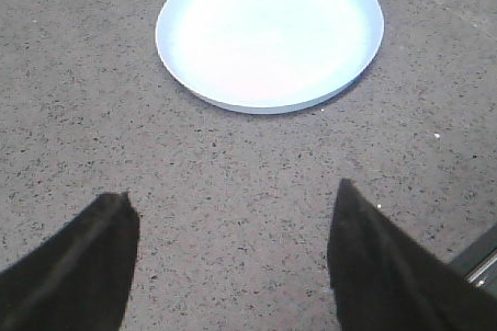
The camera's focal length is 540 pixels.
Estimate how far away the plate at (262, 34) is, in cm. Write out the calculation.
True span: about 18.1 cm
Edge pixels: (156, 33), (382, 33)
Apparent span = 382 - 156 = 226 px
Depth = focal length * true span / apparent span = 540 * 18.1 / 226 = 43.2 cm
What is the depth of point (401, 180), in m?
0.355
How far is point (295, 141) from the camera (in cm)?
38.1
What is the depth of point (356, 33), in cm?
43.7
